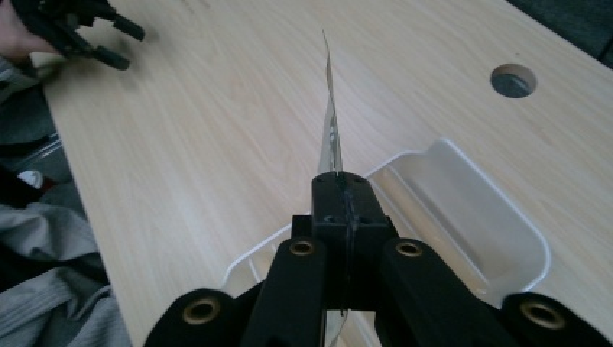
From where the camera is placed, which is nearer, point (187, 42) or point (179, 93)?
point (179, 93)

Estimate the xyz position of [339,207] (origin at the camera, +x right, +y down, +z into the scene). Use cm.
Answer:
(0.9, 0.9, 8.7)

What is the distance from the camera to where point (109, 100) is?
465mm

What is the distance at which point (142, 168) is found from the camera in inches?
16.15

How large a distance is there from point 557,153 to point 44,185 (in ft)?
4.652

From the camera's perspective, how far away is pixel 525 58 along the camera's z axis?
1.222ft

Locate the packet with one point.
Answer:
[333,114]

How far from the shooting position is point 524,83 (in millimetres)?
369

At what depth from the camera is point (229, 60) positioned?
452 mm

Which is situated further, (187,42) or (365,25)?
(187,42)

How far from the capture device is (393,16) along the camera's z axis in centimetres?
42.9

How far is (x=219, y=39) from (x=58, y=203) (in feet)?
1.229

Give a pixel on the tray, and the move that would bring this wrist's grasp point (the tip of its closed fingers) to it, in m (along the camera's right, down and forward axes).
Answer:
(521, 242), offset (0.177, 0.053, 0.157)

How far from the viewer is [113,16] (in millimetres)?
442

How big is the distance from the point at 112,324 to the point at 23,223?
7.51 inches

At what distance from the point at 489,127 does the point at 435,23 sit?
163 mm

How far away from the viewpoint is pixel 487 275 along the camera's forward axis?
0.976ft

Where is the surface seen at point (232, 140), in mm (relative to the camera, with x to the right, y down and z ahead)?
(-94, -41, 401)
